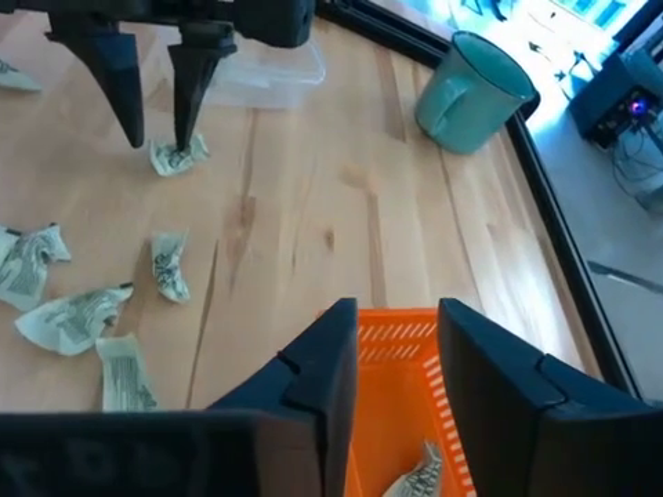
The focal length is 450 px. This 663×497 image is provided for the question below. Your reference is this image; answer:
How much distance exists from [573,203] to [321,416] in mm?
2870

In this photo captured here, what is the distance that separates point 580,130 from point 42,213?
12.113 ft

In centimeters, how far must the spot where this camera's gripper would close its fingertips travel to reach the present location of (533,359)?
3.8

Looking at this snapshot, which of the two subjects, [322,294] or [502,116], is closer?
[322,294]

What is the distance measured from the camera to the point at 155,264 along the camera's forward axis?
280 mm

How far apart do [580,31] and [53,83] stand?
4878 millimetres

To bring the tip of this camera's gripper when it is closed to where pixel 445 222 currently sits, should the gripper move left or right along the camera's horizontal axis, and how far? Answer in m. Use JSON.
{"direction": "right", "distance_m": 0.093}

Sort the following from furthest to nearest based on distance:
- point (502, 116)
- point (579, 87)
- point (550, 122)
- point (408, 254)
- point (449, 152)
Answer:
point (579, 87) > point (550, 122) > point (449, 152) > point (502, 116) > point (408, 254)

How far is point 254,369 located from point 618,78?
3.734m

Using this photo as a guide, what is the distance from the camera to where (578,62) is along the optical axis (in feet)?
12.278

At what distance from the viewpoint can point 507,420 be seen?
0.231 feet

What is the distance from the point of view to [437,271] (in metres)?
0.390

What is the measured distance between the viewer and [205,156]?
35.4 cm

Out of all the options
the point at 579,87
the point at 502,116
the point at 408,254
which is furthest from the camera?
the point at 579,87

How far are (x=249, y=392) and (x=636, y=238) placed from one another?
3157 millimetres

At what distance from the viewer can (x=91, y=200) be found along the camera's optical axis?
11.54 inches

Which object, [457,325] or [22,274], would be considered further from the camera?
[22,274]

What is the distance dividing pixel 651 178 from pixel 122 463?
394.1cm

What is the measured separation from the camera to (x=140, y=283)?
27.5 centimetres

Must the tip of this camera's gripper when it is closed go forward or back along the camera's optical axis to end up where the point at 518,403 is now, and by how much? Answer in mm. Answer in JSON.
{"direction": "back", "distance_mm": 42}

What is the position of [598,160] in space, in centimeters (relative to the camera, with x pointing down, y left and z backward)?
(-63.0, -191.8, -308.4)

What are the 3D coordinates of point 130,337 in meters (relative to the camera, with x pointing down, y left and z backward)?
(0.048, 0.109, -0.252)

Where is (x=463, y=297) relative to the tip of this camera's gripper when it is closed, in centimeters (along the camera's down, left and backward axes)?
(2.4, -9.6, -27.5)

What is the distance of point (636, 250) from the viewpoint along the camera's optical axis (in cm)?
252.1

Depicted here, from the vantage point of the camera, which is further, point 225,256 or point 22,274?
point 225,256

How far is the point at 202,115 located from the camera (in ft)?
1.248

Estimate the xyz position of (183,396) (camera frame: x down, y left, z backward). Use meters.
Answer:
(0.079, 0.079, -0.247)
